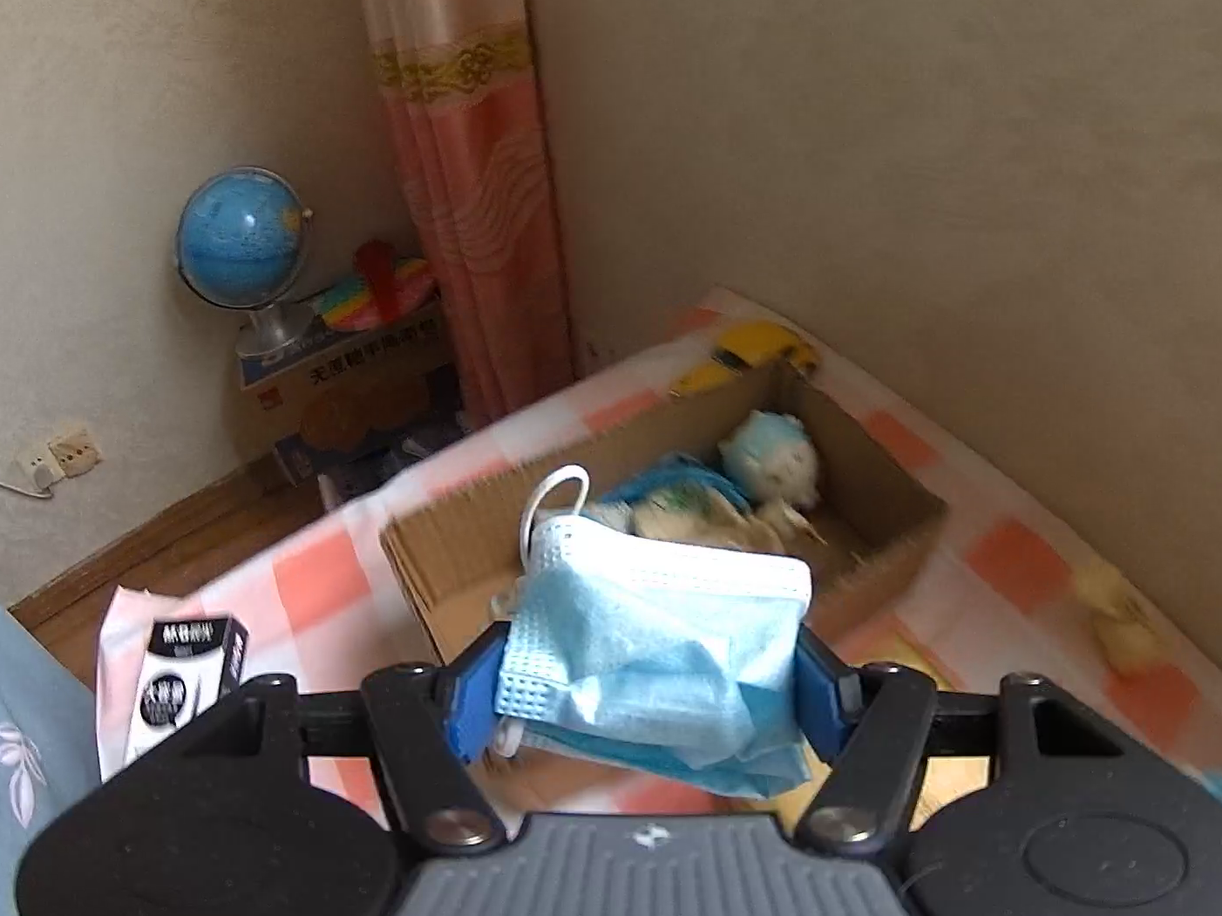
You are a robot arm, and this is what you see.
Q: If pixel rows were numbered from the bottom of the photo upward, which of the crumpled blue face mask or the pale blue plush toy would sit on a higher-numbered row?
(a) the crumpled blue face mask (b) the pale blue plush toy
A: (b) the pale blue plush toy
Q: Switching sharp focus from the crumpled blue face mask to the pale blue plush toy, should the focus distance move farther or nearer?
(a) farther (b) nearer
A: (a) farther
